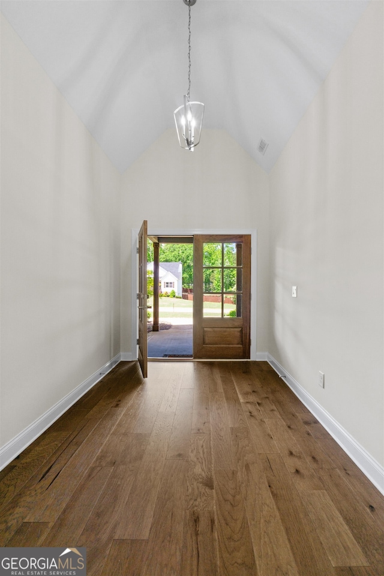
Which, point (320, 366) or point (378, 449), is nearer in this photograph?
point (378, 449)

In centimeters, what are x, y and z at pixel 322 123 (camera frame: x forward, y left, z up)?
(265, -111, 139)

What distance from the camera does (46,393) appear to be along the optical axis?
8.28ft

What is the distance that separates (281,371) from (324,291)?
5.53 feet

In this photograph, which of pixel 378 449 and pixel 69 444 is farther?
pixel 69 444

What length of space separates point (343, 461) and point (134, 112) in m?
4.04

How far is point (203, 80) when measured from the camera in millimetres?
3645

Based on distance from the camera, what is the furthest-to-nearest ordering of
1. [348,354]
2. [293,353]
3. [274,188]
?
[274,188] → [293,353] → [348,354]

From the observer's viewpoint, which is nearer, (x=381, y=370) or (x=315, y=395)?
(x=381, y=370)

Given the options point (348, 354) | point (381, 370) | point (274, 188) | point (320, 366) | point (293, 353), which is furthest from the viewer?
point (274, 188)

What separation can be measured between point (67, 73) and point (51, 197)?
1.06 metres

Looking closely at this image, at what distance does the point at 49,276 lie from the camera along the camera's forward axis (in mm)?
2576

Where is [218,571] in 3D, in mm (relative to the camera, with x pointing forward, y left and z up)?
(1258, -107, -1139)

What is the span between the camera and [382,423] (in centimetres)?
178

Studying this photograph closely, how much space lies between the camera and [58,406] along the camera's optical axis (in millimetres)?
2709

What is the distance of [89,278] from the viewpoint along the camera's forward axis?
11.4 ft

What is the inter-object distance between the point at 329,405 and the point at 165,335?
18.1 feet

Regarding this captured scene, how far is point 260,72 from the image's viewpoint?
3064 mm

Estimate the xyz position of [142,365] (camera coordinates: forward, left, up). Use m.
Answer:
(3.95, 0.63, -0.97)

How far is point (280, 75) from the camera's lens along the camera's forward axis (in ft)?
9.50

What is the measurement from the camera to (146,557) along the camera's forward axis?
1.32m

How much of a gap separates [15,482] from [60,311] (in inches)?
52.5

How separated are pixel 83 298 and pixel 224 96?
296 cm
